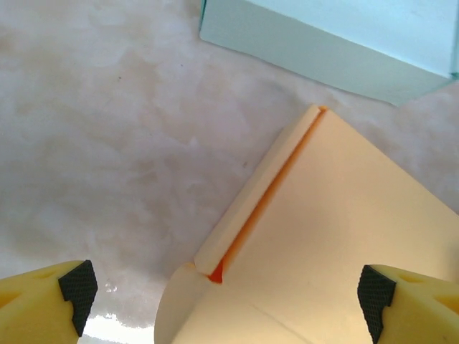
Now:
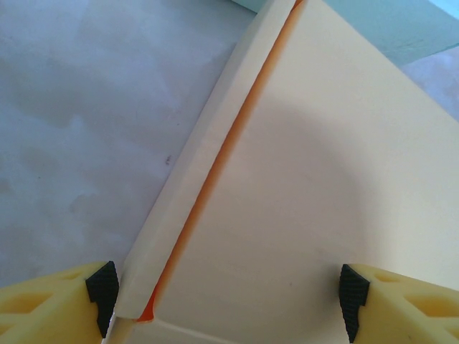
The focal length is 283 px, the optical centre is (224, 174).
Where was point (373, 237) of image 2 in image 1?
[381, 210]
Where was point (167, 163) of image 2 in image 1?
[244, 166]
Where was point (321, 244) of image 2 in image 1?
[344, 210]
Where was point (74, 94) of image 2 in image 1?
[192, 124]
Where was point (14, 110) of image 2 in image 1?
[162, 133]
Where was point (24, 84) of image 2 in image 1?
[168, 120]
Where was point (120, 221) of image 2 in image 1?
[215, 201]
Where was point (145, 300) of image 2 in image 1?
[241, 230]
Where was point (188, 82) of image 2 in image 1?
[257, 117]
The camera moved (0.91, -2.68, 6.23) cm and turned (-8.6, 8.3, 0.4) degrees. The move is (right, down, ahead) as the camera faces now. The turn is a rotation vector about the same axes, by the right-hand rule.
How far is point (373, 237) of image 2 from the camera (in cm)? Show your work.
In image 1: (381, 210)
Lens distortion: small
Corrected for the turn = (381, 210) rotated by (8.6, -8.3, -0.4) degrees = (330, 165)
Parallax in y = 165 - 237 = -72 px
Pixels from centre = 165 - 174 = -9 px
Depth = (focal length × move down - pixels from centre × move ahead) / parallax = (283 × (-2.68) - (-9) × 6.23) / (-72) = (-758.44 - (-56.07)) / (-72) = -702.37 / (-72) = 9.8 cm
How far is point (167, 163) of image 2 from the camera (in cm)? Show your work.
In image 1: (244, 166)
Lens distortion: small
Corrected for the turn = (244, 166) rotated by (8.6, -8.3, -0.4) degrees = (203, 123)
Parallax in y = 123 - 163 = -40 px
Pixels from centre = 123 - 174 = -51 px
Depth = (focal length × move down - pixels from centre × move ahead) / parallax = (283 × (-2.68) - (-51) × 6.23) / (-40) = (-758.44 - (-317.73)) / (-40) = -440.71 / (-40) = 11.0 cm
